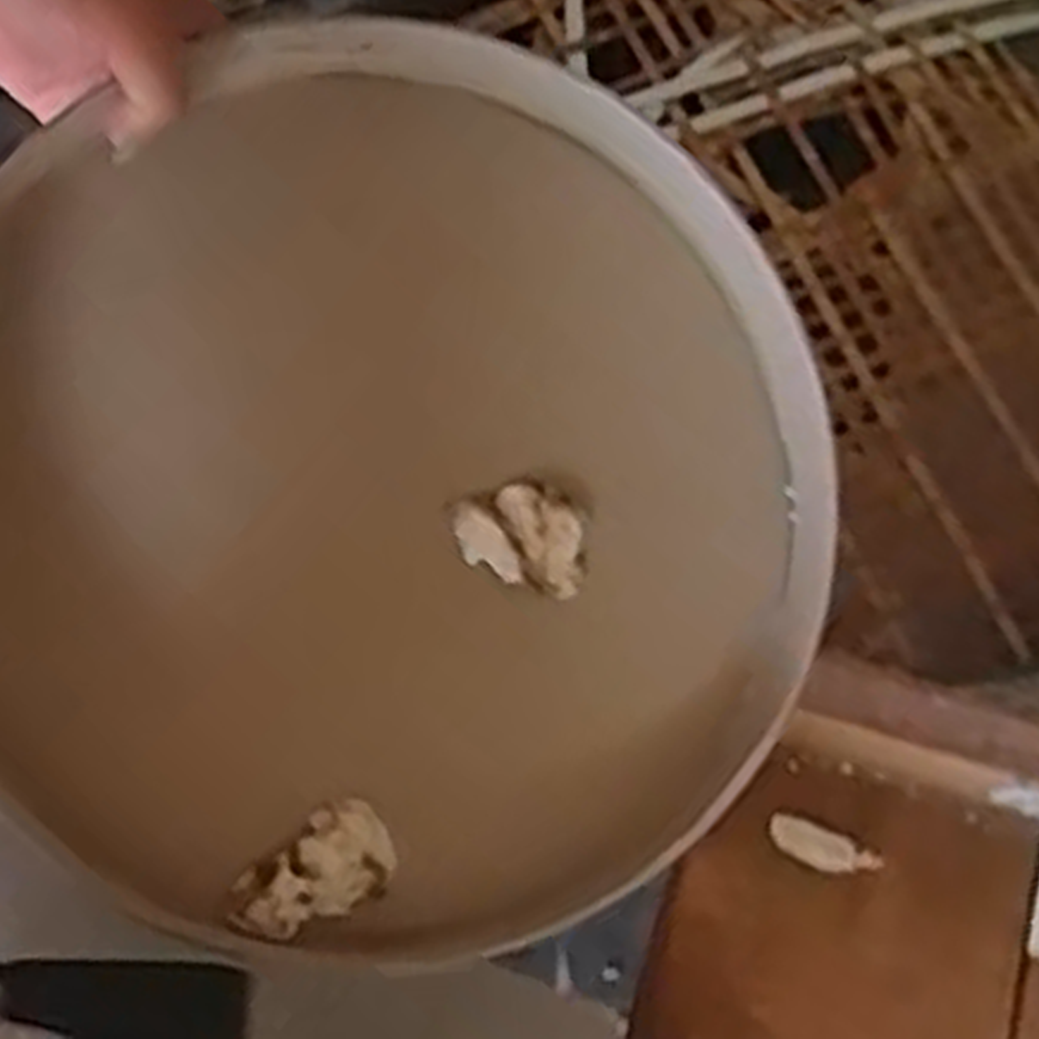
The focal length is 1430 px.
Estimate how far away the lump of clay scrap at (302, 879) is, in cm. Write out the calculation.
Endpoints: (229, 922), (389, 831)
Real span ≈ 6.0 cm
Apparent span = sqrt((389 - 229)^2 + (922 - 831)^2) = 184 px
Distance = focal length * real span / apparent span = 1430 * 6.0 / 184 = 46.6 cm
